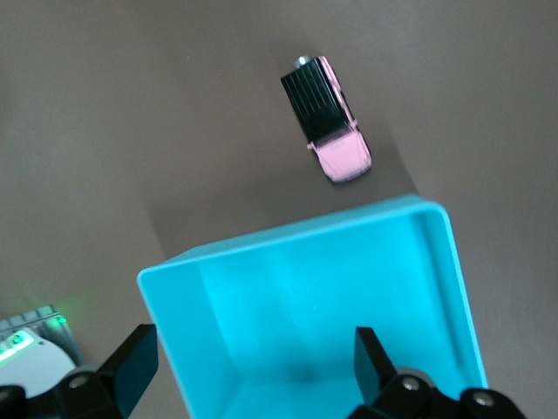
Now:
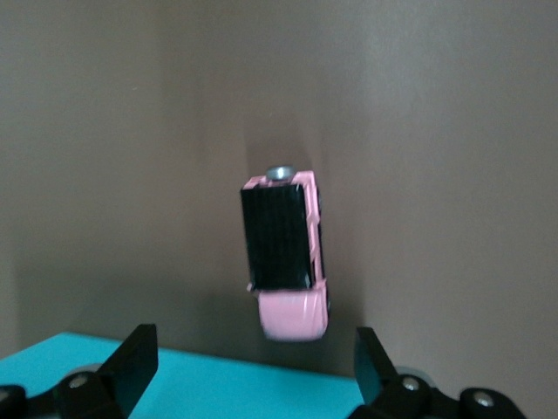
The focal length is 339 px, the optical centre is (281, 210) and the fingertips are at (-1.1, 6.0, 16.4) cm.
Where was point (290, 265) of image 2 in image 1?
[328, 113]
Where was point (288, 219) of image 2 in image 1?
[316, 84]
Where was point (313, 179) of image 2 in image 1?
[325, 59]
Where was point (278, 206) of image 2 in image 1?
[308, 78]
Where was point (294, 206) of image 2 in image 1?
[317, 74]
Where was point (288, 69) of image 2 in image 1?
out of view
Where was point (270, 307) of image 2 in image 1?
[326, 156]
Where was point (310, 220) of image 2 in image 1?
[332, 82]
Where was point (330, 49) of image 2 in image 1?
out of view
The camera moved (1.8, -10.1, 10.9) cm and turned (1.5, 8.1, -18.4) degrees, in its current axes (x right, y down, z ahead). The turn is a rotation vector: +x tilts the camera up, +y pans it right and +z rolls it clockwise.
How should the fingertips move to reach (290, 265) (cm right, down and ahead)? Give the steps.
Same point in image 1: (328, 113)
Lens distortion: small
Corrected for the turn = (328, 113) rotated by (-1.5, -8.1, 18.4) degrees = (307, 136)
Shift in y = 136 - 265 = -129 px
Pixels from centre = 136 - 210 = -74 px
Depth = (focal length · move down - pixels from centre · move ahead) / shift = (339 · (-10.1) - (-74) · 10.9) / (-129) = (-3423.9 - (-806.6)) / (-129) = -2617.3 / (-129) = 20.3 cm
Right of the camera = (x - centre x) · depth / focal length = (290 - 281) · 20.3 / 339 = 0.5 cm
Down from the camera = (y - centre y) · depth / focal length = (265 - 210) · 20.3 / 339 = 3.3 cm
Offset = (right, down, depth) - fingertips = (0.5, 3.3, 20.3) - (-1.1, 6.0, 16.4) = (1.6, -2.7, 3.9) cm
Between the fingers? no
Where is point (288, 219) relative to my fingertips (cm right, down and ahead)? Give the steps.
Same point in image 1: (316, 84)
Lens distortion: small
Corrected for the turn = (316, 84) rotated by (-1.5, -8.1, 18.4) degrees = (304, 105)
Shift in y = 105 - 219 = -114 px
Pixels from centre = 105 - 210 = -105 px
Depth = (focal length · move down - pixels from centre · move ahead) / shift = (339 · (-10.1) - (-105) · 10.9) / (-114) = (-3423.9 - (-1144.5)) / (-114) = -2279.4 / (-114) = 20.0 cm
Right of the camera = (x - centre x) · depth / focal length = (288 - 281) · 20.0 / 339 = 0.4 cm
Down from the camera = (y - centre y) · depth / focal length = (219 - 210) · 20.0 / 339 = 0.5 cm
Offset = (right, down, depth) - fingertips = (0.4, 0.5, 20.0) - (-1.1, 6.0, 16.4) = (1.5, -5.5, 3.6) cm
Between the fingers? no
